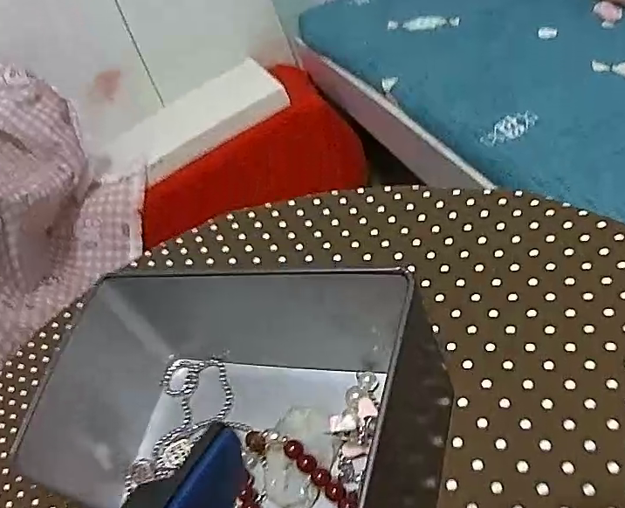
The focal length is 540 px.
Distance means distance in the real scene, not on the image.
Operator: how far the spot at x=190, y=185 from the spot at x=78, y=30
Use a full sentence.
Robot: The vector from the spot at x=190, y=185 to the spot at x=78, y=30 has a length of 53.9 cm.
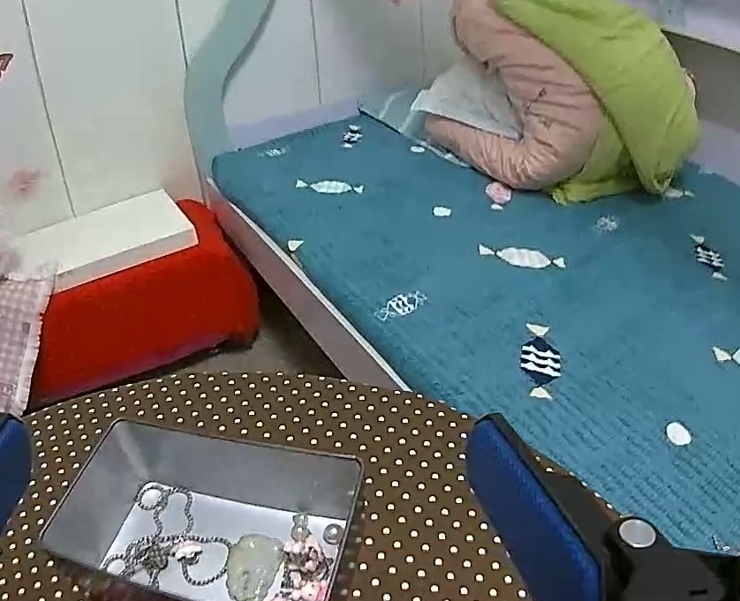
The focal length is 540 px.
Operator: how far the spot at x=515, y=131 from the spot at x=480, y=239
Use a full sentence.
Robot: The vector from the spot at x=515, y=131 to the spot at x=480, y=239 has a length of 33.6 cm.
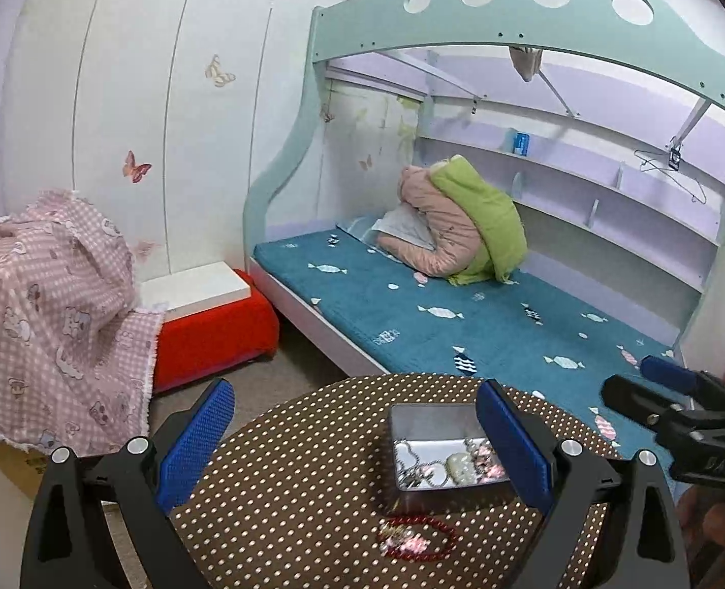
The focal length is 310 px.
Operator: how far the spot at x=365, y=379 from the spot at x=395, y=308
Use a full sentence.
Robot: The vector from the spot at x=365, y=379 to the spot at x=395, y=308 has a length of 73.3 cm.
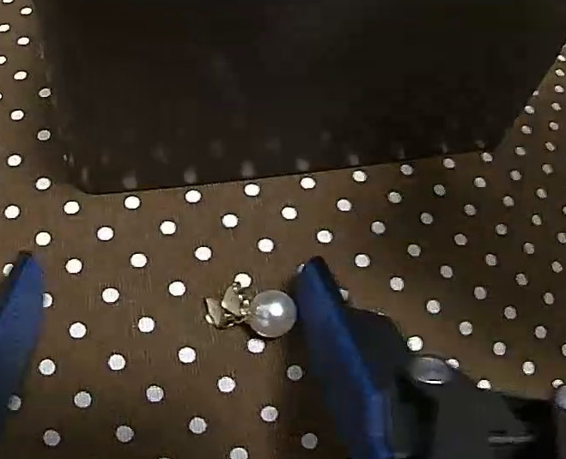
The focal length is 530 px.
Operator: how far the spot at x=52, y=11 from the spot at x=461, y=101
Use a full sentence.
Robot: The vector from the spot at x=52, y=11 to the spot at x=461, y=101 has a length of 11.0 cm.
